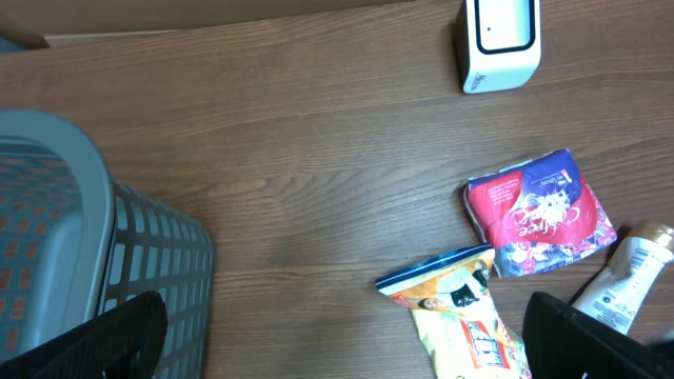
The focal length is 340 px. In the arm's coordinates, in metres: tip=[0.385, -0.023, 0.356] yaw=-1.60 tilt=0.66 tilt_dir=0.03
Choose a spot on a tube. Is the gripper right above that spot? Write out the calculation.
Tube: at (609, 301)
Spot straight below the gripper: (349, 272)
Error right in the image ~ 0.302 m
Error up in the image ~ -0.028 m
Image right, in the arm's axes = (cos(yaw), sin(yaw)) = (cos(-1.60), sin(-1.60)) = (-0.029, -1.000)
Image up, in the arm's axes = (-sin(yaw), cos(yaw)) = (1.000, -0.029)
Move = error right * image right + error up * image up = 0.302 * (-0.029, -1.000) + (-0.028) * (1.000, -0.029) = (-0.037, -0.301) m
New position = tip + move = (0.385, -0.023) + (-0.037, -0.301) = (0.348, -0.324) m
Length of the move = sqrt((-0.037)**2 + (-0.301)**2) = 0.303 m
Lined up (within 0.02 m)? 0.303 >= 0.02, so no
